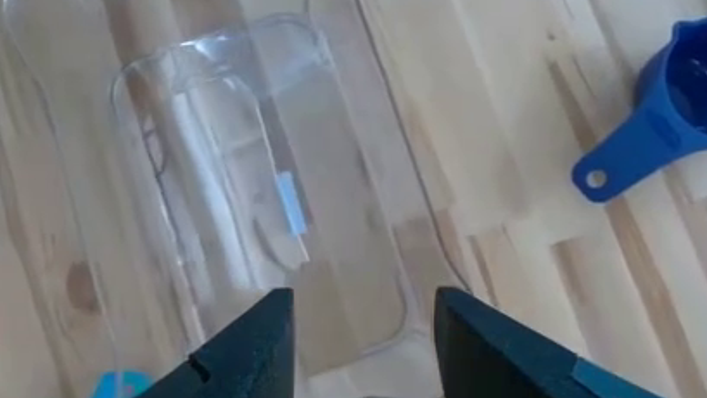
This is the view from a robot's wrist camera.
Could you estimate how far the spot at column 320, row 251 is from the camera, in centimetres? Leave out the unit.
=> 35.3
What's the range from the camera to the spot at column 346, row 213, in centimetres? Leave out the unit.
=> 35.8
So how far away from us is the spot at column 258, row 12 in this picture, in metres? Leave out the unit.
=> 0.375
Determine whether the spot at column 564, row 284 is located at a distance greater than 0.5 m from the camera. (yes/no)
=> No
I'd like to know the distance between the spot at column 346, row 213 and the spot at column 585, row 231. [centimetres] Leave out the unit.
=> 15.3
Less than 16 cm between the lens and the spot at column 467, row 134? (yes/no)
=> No
